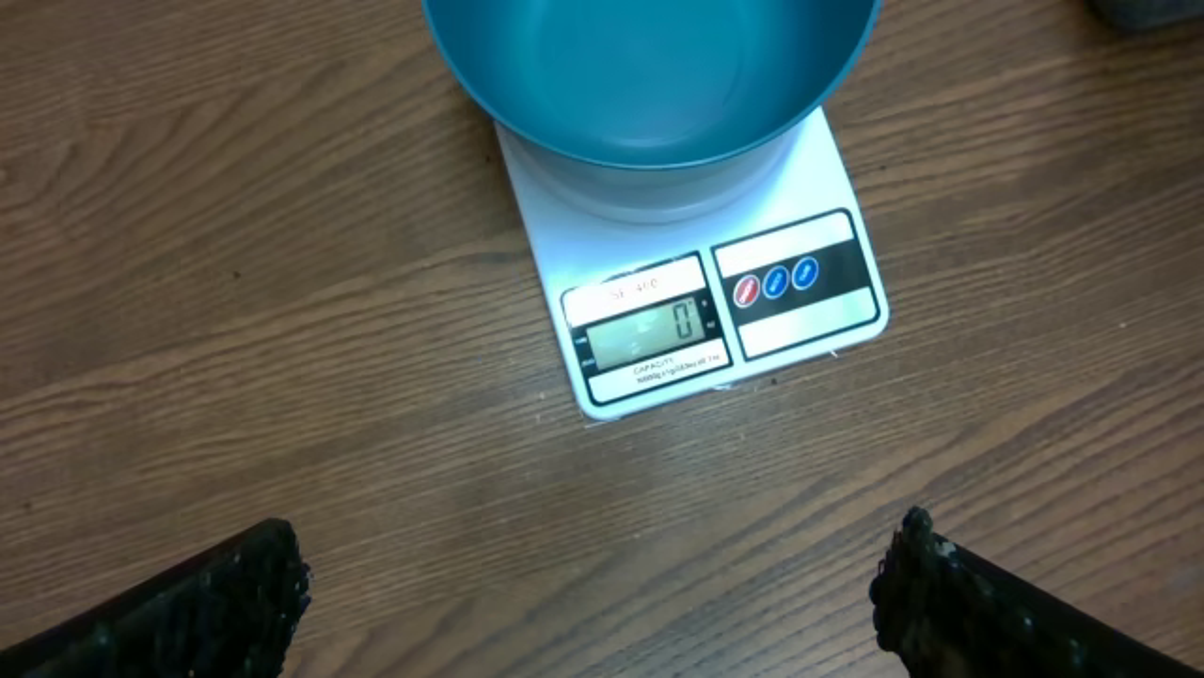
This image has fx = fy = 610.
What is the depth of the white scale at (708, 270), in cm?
28.5
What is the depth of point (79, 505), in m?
0.293
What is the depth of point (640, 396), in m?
0.281
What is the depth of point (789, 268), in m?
0.283
